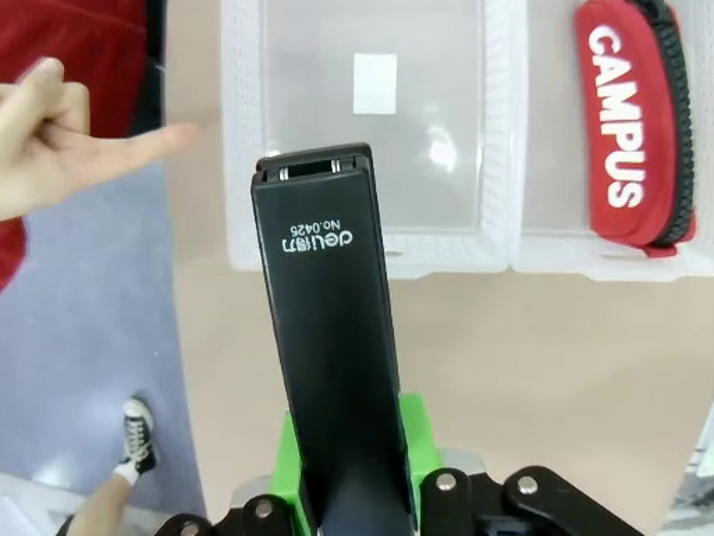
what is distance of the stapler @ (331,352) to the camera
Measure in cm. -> ~11.6 centimeters.
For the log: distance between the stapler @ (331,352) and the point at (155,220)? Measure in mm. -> ~1388 millimeters.
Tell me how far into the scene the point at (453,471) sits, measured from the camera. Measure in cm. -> ~10.8 centimeters.
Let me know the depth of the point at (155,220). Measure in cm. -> ~137.1 centimeters.
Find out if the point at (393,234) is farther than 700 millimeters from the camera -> No.
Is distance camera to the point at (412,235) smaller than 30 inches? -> Yes.
